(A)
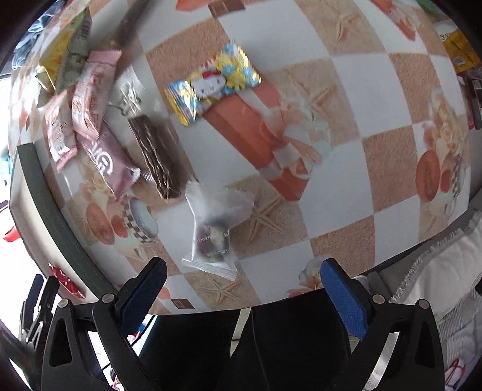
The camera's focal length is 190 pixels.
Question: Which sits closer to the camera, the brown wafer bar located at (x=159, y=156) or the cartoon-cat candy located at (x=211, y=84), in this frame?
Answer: the cartoon-cat candy

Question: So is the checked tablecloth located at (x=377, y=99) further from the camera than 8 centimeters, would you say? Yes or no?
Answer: yes

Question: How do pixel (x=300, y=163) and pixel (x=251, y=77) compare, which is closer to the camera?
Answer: pixel (x=251, y=77)

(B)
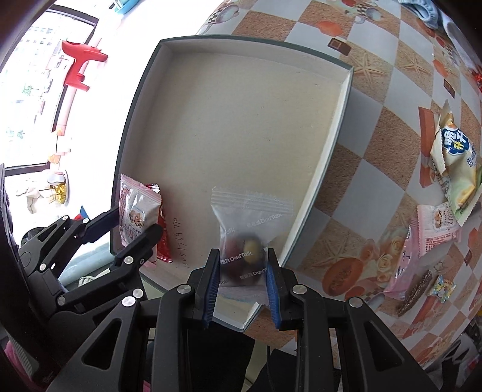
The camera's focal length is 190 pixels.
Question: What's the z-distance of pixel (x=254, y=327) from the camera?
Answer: 20.1 centimeters

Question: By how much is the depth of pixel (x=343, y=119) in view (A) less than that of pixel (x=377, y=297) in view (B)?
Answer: 2.5 centimeters

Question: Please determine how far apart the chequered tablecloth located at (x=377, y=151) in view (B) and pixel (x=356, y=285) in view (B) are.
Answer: 13.8 centimeters

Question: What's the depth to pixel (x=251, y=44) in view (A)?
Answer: 11.0 centimeters

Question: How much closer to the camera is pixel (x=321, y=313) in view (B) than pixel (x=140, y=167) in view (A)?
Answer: 10.3 centimeters

